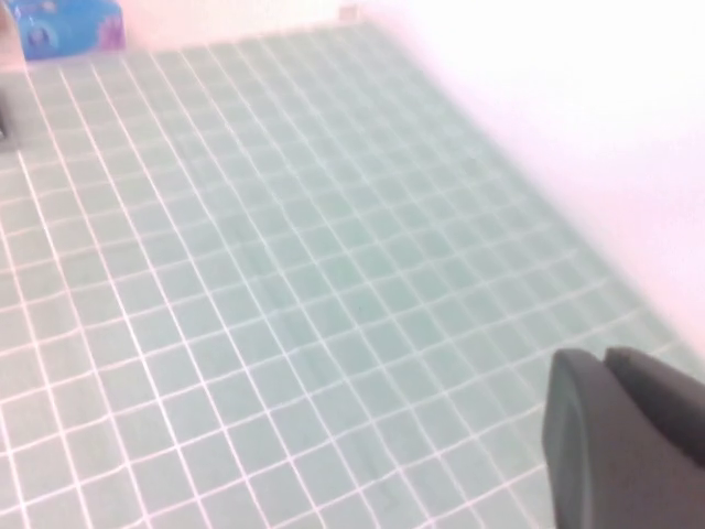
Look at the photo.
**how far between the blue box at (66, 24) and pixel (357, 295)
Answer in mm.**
586 mm.

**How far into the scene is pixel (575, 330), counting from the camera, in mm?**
749 mm.

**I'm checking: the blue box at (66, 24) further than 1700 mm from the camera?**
No.

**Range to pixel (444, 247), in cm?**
80.9 cm.

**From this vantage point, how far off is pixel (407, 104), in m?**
1.015 m.

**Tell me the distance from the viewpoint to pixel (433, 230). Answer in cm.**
82.6 cm.

